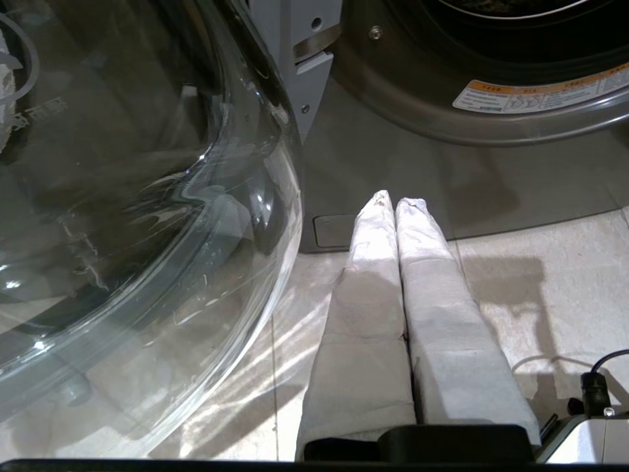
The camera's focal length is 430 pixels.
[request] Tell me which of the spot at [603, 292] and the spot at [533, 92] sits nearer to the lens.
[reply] the spot at [533, 92]
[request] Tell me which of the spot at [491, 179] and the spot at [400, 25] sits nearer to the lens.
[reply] the spot at [400, 25]
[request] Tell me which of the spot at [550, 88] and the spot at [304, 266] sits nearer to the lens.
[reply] the spot at [550, 88]
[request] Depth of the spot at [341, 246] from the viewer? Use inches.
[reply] about 28.3 inches
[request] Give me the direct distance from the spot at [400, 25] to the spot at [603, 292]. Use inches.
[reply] about 23.4 inches
